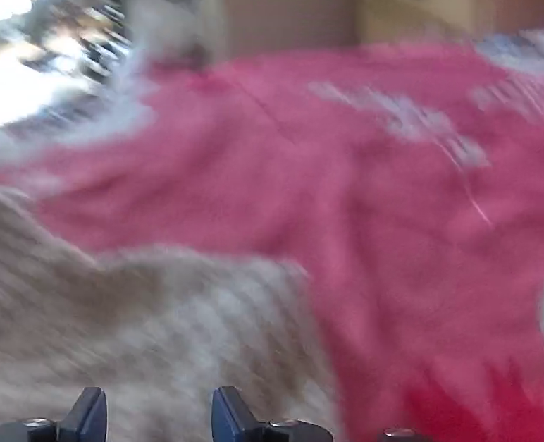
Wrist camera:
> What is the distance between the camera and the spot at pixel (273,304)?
26cm
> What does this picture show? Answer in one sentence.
It is a blurry view of a beige-grey textured fabric lying on a pinkish-red patterned cloth, with parts of a dark gripper at the bottom edge.
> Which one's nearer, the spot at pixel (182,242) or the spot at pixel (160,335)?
The spot at pixel (160,335)
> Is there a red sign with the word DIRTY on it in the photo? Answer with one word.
No
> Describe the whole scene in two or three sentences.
A pinkish-red cloth with pale patterned areas is spread across most of the view, with a bright red patch near the bottom right. A beige-grey, textured fabric lies over it at the lower left. The image is blurry, and dark gripper parts show along the bottom edge.
